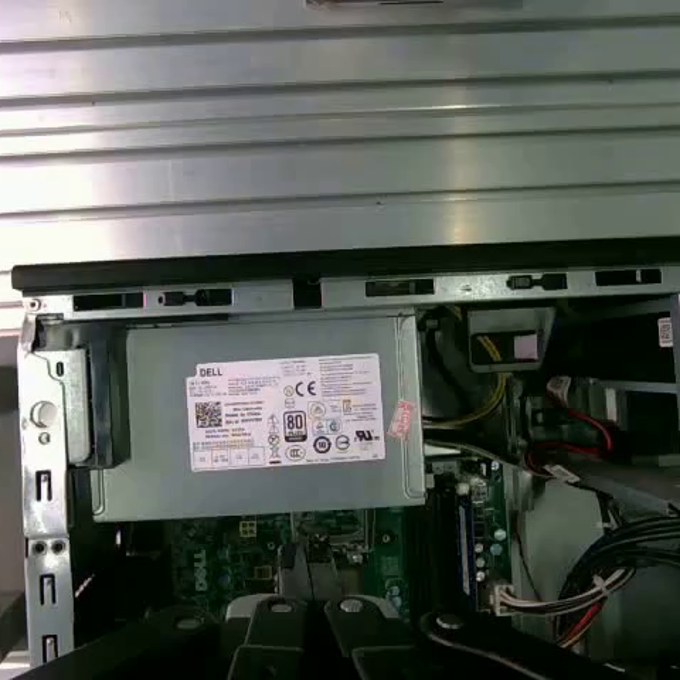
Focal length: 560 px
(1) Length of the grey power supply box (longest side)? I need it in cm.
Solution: 11.5 centimetres
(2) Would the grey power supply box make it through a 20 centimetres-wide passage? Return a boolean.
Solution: True
